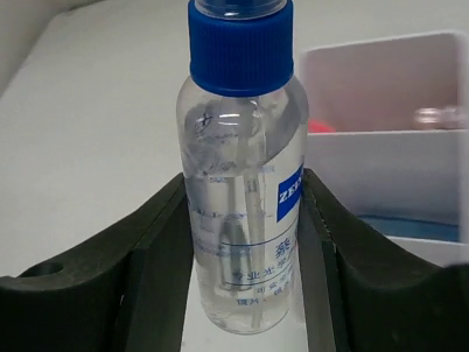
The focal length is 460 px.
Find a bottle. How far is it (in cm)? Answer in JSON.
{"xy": [242, 108], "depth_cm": 10.1}
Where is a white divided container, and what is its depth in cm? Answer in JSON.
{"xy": [386, 169], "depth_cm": 27.4}
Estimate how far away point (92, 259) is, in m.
0.08
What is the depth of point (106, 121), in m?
0.58
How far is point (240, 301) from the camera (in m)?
0.13
